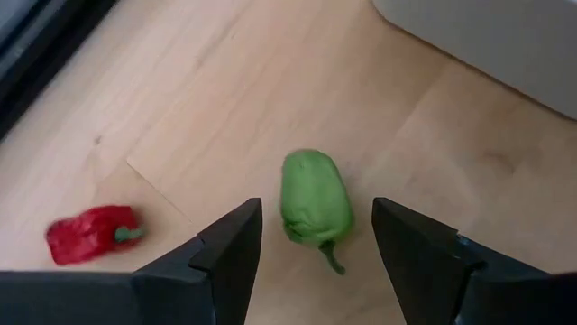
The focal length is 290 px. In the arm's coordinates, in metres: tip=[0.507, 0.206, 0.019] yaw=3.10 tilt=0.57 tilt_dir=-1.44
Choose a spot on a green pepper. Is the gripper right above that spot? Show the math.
Green pepper: at (315, 202)
Going straight down, the gripper lands at: (317, 216)
Offset right in the image: about 0.000 m
Offset up in the image: about 0.004 m
Image right, in the arm's axes = (cos(yaw), sin(yaw)) = (cos(3.10), sin(3.10)) = (-0.999, 0.042)
Image up, in the arm's axes = (-sin(yaw), cos(yaw)) = (-0.042, -0.999)
Move = offset right * image right + offset up * image up = 0.000 * (-0.999, 0.042) + 0.004 * (-0.042, -0.999) = (0.000, -0.004) m
Goal = tip + move = (0.507, 0.206) + (0.000, -0.004) = (0.507, 0.202) m
Distance to move = sqrt(0.000^2 + (-0.004)^2) = 0.004 m
Lined up (within 0.02 m)? 0.004 < 0.02, so yes
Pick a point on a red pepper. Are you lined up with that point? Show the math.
Red pepper: at (93, 234)
Going straight down, the gripper lands at: (317, 216)
Offset right in the image: about -0.091 m
Offset up in the image: about -0.007 m
Image right, in the arm's axes = (cos(yaw), sin(yaw)) = (cos(3.10), sin(3.10)) = (-0.999, 0.042)
Image up, in the arm's axes = (-sin(yaw), cos(yaw)) = (-0.042, -0.999)
Move = offset right * image right + offset up * image up = -0.091 * (-0.999, 0.042) + (-0.007) * (-0.042, -0.999) = (0.091, 0.003) m
Goal = tip + move = (0.507, 0.206) + (0.091, 0.003) = (0.598, 0.209) m
Distance to move = sqrt(0.091^2 + 0.003^2) = 0.091 m
Lined up (within 0.02 m)? 0.091 >= 0.02, so no
